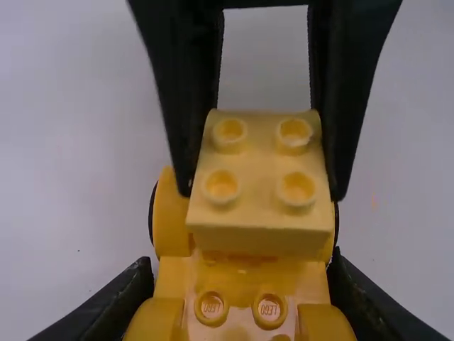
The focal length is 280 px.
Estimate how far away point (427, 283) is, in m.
0.099
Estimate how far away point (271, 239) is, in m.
0.066
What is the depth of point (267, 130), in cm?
7.6
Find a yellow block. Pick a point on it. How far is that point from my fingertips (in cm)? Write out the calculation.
Where the fingertips would meet: pixel (234, 273), depth ≈ 9.5 cm
Yellow block: pixel (260, 200), depth ≈ 6.5 cm
Ahead = object depth − fingertip depth = 6.5 − 9.5 = -3.0 cm
Right of the fingertips ≈ 0.6 cm
Down from the fingertips ≈ -2.8 cm
Distance = √(ahead² + right² + down²) = √((-3.0)² + 0.6² + (-2.8)²) = 4.1 cm
